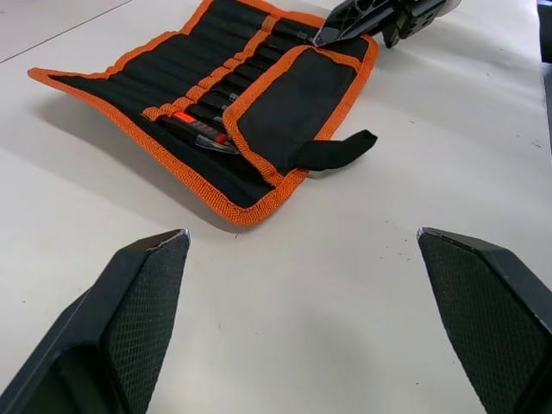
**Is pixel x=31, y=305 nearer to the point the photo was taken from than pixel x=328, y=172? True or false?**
true

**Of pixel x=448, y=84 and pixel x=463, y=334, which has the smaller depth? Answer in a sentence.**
Comparing how far pixel x=448, y=84 and pixel x=463, y=334 are from the camera, the nearer is pixel x=463, y=334.

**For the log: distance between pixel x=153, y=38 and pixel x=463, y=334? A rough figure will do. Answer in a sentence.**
distance from pixel x=153, y=38 to pixel x=463, y=334 is roughly 11in

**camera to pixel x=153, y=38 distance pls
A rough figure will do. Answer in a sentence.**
The z-distance from the camera to pixel x=153, y=38 is 11in.

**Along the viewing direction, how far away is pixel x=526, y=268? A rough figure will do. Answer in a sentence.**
The distance from the camera to pixel x=526, y=268 is 3in.

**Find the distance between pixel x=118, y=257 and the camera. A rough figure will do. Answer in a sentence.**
Measured from the camera, pixel x=118, y=257 is 3in away.

